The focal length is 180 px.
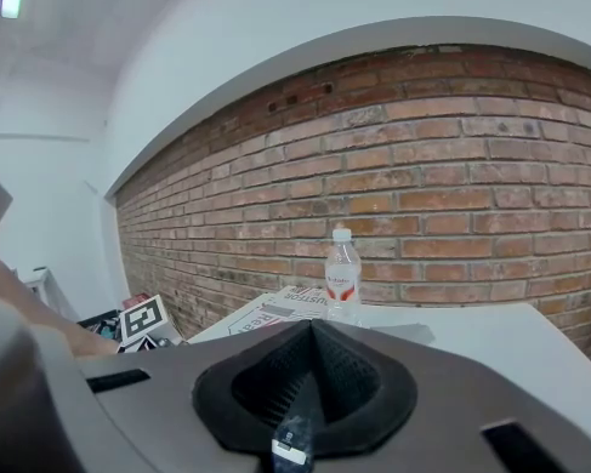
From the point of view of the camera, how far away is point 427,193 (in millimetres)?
365

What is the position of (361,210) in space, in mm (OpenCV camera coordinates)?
(168, -67, 449)

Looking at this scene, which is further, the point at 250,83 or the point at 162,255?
the point at 162,255

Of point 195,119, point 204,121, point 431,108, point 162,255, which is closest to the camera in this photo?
point 431,108

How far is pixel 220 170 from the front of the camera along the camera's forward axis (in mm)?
682

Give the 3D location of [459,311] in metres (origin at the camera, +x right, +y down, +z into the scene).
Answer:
(0.402, 0.192, 0.340)

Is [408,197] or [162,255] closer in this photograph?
[408,197]

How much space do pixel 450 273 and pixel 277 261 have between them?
1.640ft

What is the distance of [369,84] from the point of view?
0.382 metres

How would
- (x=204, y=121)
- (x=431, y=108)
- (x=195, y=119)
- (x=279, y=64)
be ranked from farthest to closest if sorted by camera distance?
1. (x=204, y=121)
2. (x=195, y=119)
3. (x=279, y=64)
4. (x=431, y=108)

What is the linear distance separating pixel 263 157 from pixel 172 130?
0.497 m

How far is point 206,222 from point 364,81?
772 mm

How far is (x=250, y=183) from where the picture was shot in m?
0.613

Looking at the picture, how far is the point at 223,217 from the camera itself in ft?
2.294

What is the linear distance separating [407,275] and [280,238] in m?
0.381

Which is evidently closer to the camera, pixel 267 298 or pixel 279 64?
pixel 279 64

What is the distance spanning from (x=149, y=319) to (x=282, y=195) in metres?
0.454

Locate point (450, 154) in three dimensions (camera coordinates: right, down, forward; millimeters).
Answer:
(363, -192, 322)

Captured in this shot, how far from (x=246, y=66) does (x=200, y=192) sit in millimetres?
537

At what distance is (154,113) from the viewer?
2.263 ft

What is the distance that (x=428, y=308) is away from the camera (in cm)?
39.0

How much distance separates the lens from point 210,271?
31.24 inches

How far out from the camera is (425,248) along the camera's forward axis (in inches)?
15.10
